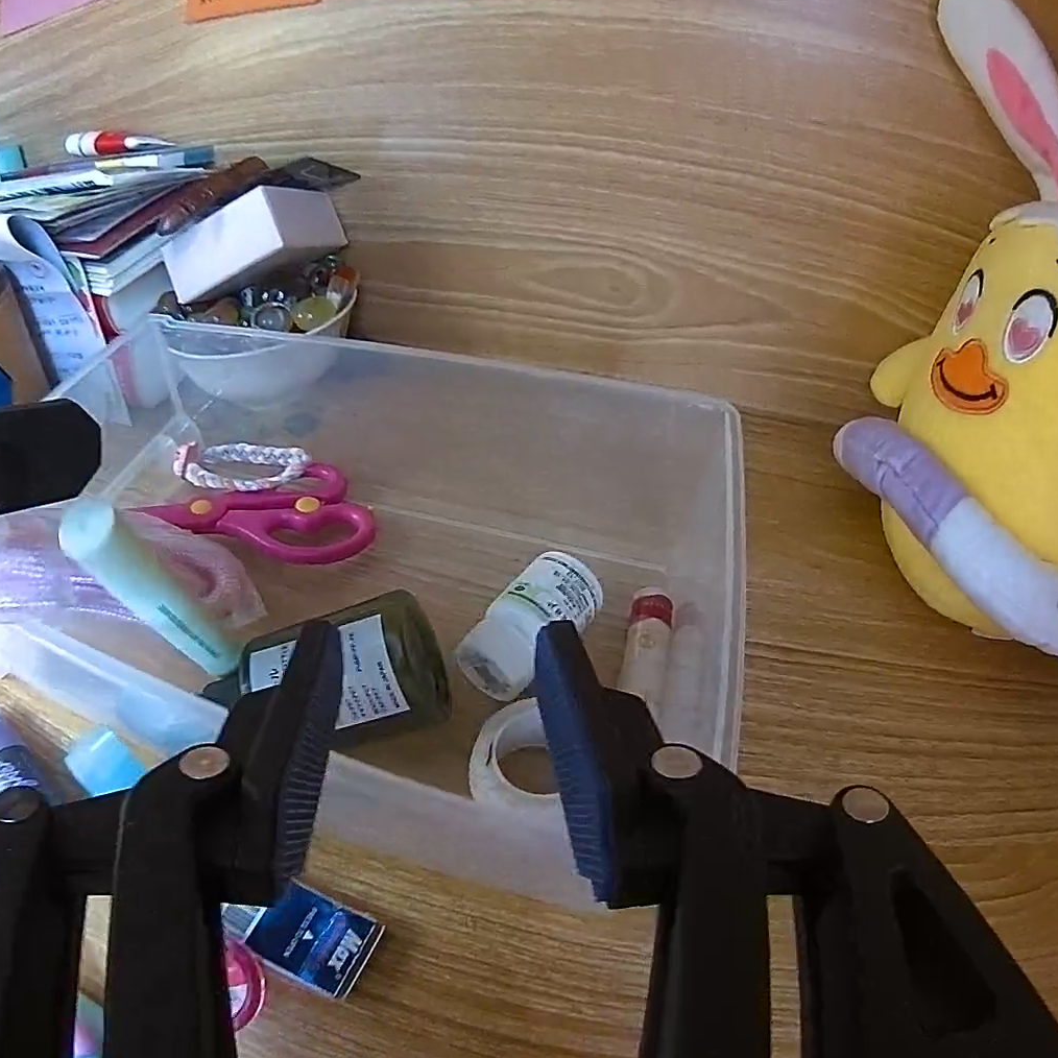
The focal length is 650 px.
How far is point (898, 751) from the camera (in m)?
0.174
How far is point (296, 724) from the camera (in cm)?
8.5
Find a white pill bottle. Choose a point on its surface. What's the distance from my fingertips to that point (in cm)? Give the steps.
Where the fingertips would meet: pixel (438, 661), depth: about 12.9 cm
White pill bottle: pixel (552, 588), depth: about 20.5 cm
Forward = object depth - fingertip depth = 20.5 - 12.9 = 7.6 cm
Right of the fingertips: about 3.8 cm
Down from the fingertips: about -0.3 cm
Distance = sqrt(forward^2 + right^2 + down^2) = sqrt(7.6^2 + 3.8^2 + (-0.3)^2) = 8.5 cm
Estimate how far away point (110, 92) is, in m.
0.323
